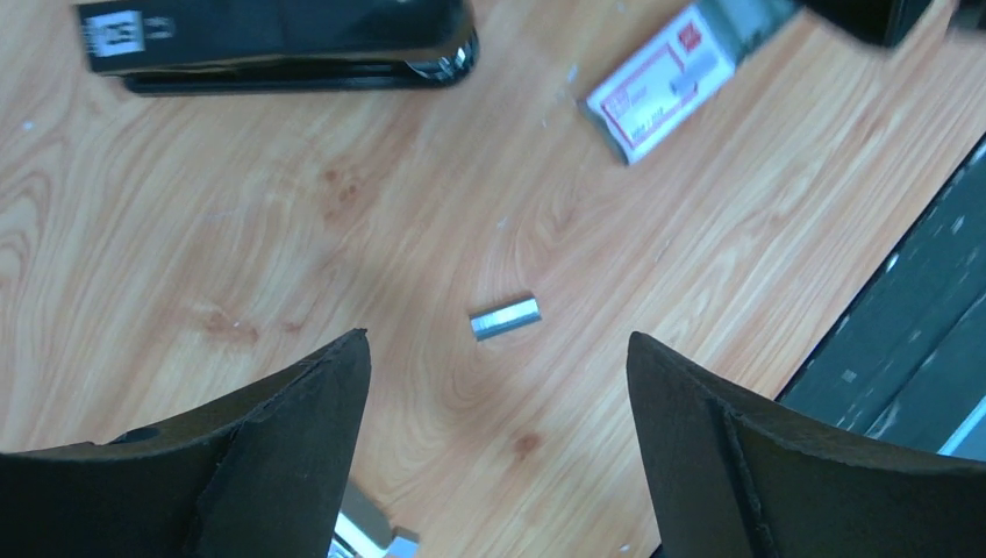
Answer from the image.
In the photo, the black stapler at x=186, y=47 is found to the left of the gripper.
The range from the camera to the black stapler at x=186, y=47 is 18 cm.
